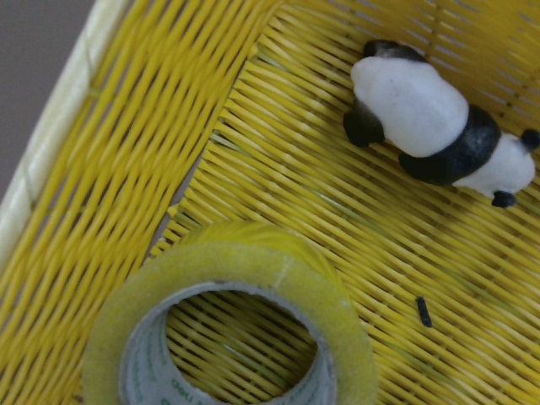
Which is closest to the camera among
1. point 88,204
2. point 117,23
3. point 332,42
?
point 117,23

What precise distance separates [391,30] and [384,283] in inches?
4.50

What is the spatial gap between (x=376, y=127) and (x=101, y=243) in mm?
123

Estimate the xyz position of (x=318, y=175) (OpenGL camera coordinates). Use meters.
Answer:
(0.023, 0.012, -0.183)

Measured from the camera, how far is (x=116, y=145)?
0.147m

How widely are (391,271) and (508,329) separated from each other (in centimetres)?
6.1

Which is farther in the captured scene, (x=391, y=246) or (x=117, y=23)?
(x=391, y=246)

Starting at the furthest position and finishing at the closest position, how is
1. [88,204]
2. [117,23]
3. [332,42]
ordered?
[332,42] > [88,204] > [117,23]

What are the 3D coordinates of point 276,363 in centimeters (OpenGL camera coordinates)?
(0.3, -8.1, -19.5)

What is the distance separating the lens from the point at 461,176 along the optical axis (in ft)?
0.468

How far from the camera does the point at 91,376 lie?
15.2cm

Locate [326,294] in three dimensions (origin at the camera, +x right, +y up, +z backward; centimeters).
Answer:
(2.0, -3.4, -14.0)

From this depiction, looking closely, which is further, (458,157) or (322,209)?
(322,209)

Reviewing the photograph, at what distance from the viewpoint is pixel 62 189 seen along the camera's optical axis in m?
0.138

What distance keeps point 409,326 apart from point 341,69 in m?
0.126

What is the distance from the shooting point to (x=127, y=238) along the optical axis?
6.90 inches

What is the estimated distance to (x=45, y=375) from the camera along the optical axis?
17.7 cm

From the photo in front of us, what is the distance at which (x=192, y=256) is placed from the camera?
0.141 m

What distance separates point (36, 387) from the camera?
0.176 metres

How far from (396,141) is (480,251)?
0.244 feet

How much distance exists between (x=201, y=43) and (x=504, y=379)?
206 mm

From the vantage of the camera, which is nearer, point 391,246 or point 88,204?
point 88,204

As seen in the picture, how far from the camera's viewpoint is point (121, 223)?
0.168 m
